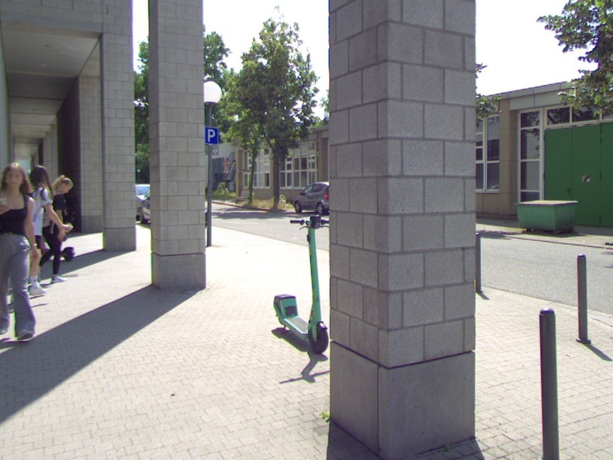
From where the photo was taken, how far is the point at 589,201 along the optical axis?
62.0ft

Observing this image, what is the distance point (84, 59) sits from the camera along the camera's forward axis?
15.2 metres

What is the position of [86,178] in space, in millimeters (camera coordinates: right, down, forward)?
(-6804, -1580, 17506)

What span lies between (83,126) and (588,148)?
55.1 feet

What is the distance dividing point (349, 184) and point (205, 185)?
5.01m

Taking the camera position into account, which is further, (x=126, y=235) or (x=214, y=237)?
(x=214, y=237)

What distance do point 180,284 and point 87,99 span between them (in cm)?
1164

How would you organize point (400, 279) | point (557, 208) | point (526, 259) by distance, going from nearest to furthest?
point (400, 279), point (526, 259), point (557, 208)

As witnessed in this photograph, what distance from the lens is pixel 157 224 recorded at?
7933 mm

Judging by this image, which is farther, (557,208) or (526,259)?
(557,208)

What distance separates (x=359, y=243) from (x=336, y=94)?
2.94ft

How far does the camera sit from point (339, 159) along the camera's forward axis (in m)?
3.39

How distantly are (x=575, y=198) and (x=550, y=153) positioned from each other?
1.91 meters

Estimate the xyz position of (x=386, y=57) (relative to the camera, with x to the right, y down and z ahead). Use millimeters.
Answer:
(433, -891, 2917)

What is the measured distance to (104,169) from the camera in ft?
41.2

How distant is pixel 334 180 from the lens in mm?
3442

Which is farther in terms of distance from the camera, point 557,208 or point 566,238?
point 557,208

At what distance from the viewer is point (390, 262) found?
37.2 feet

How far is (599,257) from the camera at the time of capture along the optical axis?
1147 cm

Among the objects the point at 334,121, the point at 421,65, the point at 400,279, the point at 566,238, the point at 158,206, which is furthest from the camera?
the point at 566,238

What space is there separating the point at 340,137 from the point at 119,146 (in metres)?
10.3

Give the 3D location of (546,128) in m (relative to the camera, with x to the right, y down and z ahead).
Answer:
(9.00, -3.64, 20.21)

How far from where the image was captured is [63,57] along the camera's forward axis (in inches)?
587
